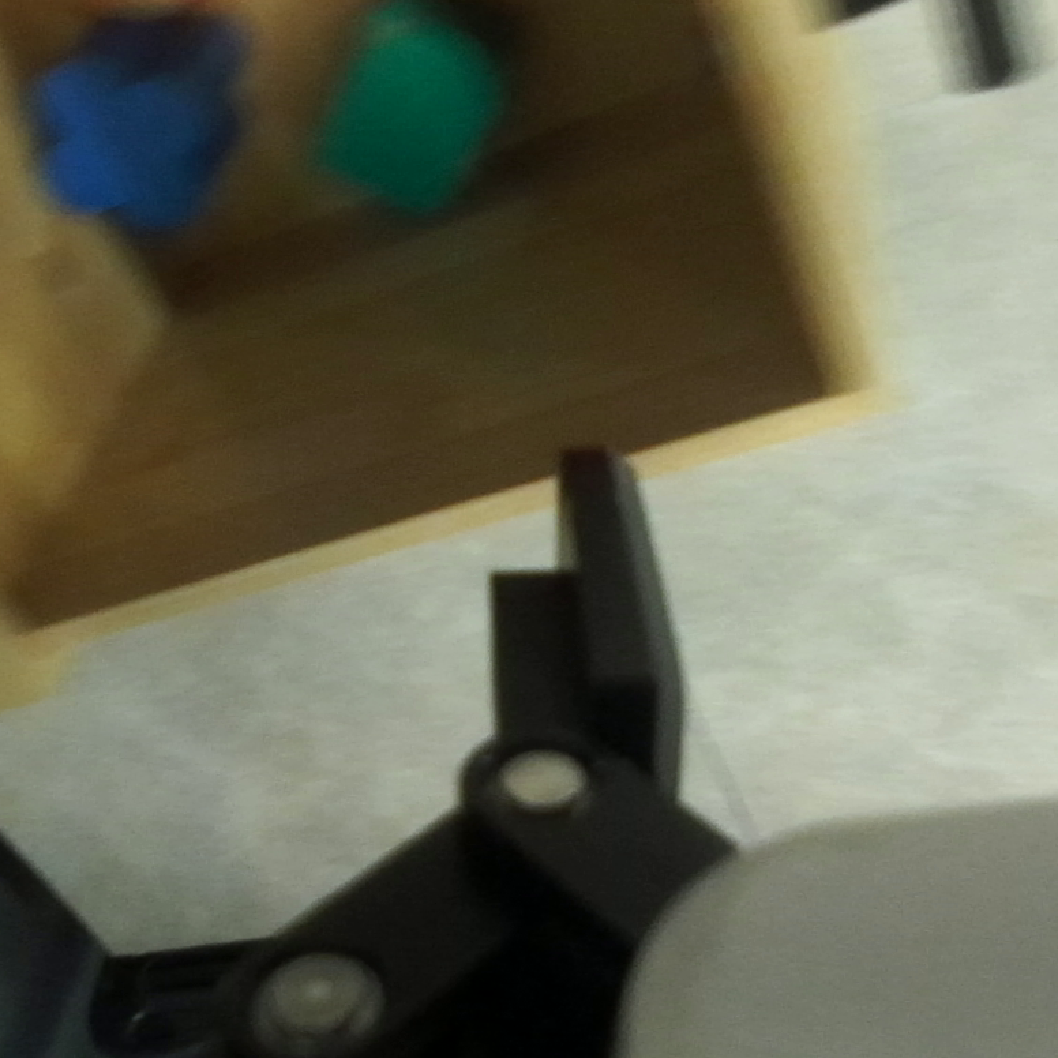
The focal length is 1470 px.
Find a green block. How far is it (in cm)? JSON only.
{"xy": [409, 105], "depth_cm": 32.5}
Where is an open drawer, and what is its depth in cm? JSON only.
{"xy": [790, 111], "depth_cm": 20.2}
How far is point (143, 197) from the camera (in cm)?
33.2
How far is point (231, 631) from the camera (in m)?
0.509
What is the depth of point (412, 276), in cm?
32.9
